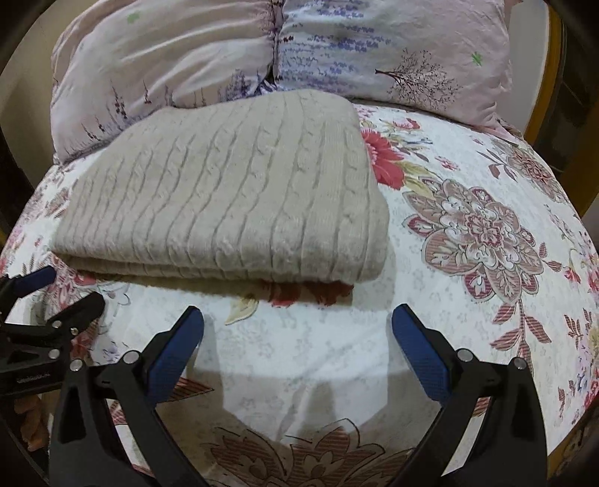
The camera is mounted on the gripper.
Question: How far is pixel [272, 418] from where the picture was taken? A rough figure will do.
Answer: Looks like 3 in.

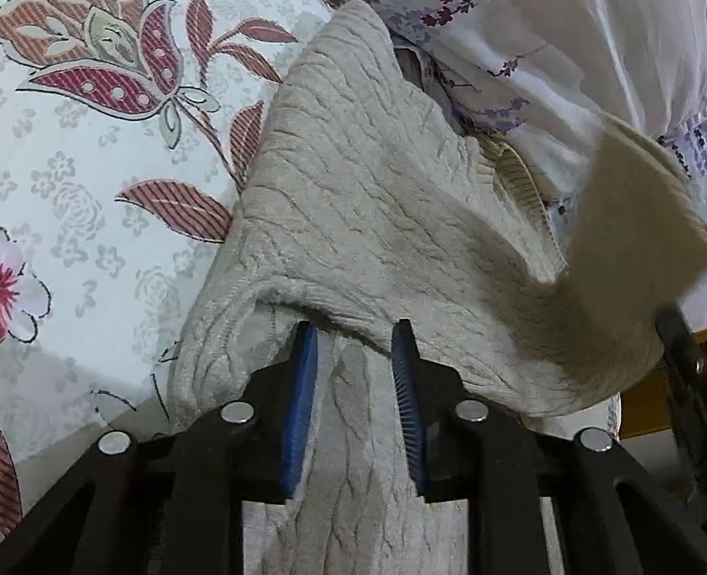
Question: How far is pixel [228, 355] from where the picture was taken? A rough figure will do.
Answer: Looks like 4 in.

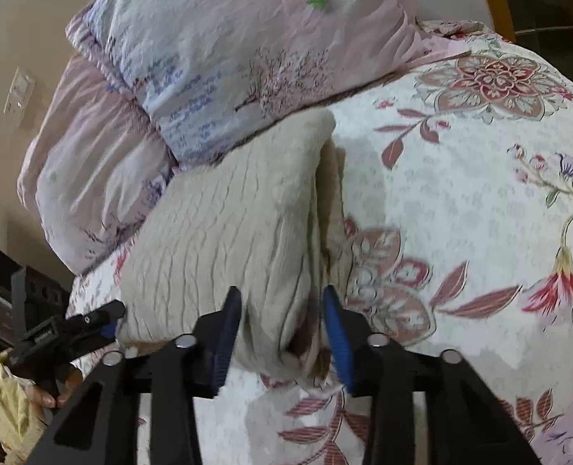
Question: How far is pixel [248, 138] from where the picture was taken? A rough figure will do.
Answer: Looks like 14 in.

